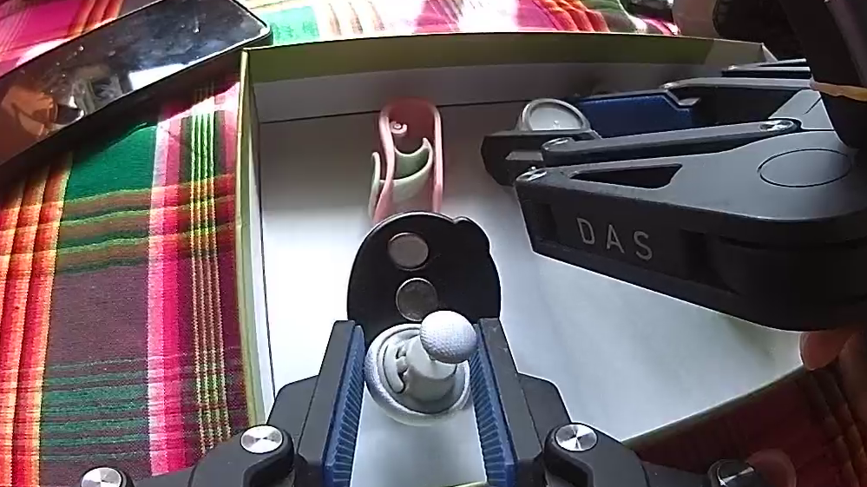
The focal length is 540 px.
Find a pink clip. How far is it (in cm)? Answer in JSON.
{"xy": [406, 180], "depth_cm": 16.6}
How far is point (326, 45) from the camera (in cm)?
17.9
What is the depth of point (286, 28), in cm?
24.6
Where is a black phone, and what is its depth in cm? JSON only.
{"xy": [98, 78], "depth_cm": 20.0}
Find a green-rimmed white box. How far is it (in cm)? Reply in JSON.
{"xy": [638, 364], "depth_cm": 14.7}
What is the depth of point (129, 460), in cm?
11.7
